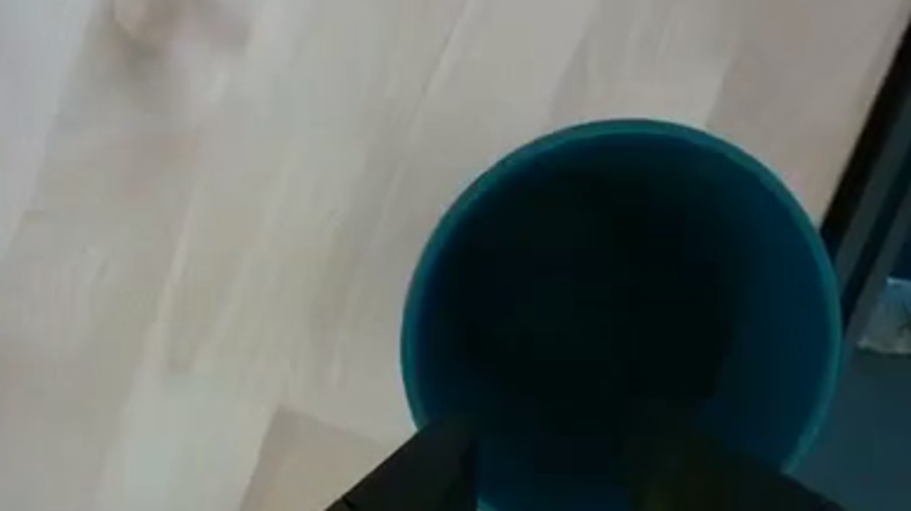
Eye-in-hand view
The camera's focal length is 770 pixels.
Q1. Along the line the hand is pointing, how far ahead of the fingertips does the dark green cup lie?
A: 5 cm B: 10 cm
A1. B

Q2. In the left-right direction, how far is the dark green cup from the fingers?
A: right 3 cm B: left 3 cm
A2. A

